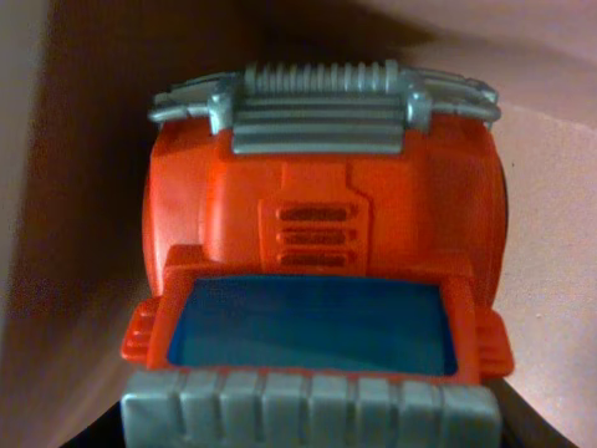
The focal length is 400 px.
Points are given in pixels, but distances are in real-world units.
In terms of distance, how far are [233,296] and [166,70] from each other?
0.050 metres

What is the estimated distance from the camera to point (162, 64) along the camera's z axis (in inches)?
3.15

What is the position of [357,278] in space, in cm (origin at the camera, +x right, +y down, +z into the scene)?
(0.9, 0.9, 6.4)

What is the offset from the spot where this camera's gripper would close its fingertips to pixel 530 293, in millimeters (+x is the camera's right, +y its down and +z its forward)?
(67, -14, 22)

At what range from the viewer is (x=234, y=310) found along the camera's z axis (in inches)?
2.42

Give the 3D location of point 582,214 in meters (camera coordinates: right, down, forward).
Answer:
(0.079, -0.003, 0.111)

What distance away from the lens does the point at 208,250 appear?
0.064 metres

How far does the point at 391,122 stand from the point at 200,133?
0.102 feet

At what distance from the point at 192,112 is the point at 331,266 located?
0.035 m

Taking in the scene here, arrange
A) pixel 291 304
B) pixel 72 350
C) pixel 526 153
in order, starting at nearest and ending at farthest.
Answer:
pixel 291 304, pixel 72 350, pixel 526 153

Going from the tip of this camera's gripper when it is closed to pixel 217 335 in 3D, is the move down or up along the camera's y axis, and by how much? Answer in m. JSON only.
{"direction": "up", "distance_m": 0.018}

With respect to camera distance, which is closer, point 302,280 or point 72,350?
point 302,280

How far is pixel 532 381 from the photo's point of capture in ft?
0.396

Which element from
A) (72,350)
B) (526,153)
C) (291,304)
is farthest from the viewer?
(526,153)

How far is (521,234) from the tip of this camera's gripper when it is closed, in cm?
7.4

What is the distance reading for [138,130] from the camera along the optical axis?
0.080 metres

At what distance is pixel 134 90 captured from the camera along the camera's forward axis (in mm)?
75

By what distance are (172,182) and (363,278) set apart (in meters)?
0.035

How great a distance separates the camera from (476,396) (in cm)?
5.7

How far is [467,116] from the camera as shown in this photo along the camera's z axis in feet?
0.231

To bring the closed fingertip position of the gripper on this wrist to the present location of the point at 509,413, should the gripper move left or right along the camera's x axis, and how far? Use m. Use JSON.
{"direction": "right", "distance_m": 0.031}

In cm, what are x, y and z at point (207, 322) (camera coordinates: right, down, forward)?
(-1.4, 1.5, 6.1)

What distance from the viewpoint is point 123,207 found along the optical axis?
0.276 ft

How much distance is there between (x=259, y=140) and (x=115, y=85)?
0.029m

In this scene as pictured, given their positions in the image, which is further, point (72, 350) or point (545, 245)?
point (545, 245)

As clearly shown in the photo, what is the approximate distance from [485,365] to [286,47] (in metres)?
0.106

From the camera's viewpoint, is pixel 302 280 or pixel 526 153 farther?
pixel 526 153
